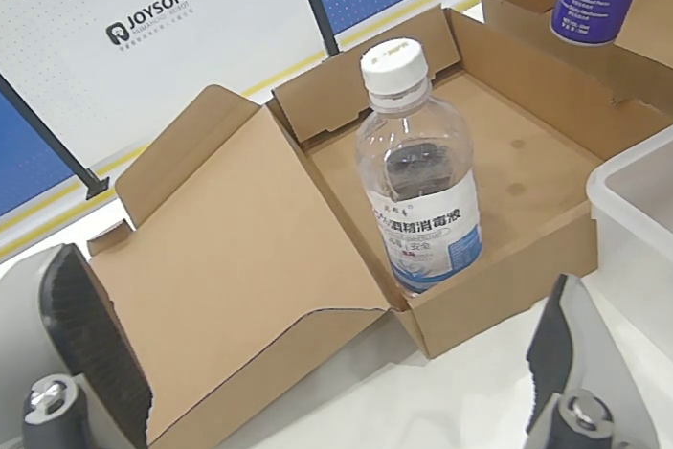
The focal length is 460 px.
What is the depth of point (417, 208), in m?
0.255
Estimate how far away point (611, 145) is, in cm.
34.6
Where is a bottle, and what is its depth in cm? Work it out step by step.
Pixel: (412, 148)
Endpoints: (362, 180), (471, 144)
Apparent size = √((471 − 362)² + (180 − 144)²) = 115 px
True size ≈ 6.1 cm
Distance = focal length × true size / apparent size = 460 × 6.1 / 115 = 24.4 cm
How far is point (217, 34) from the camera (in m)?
2.264
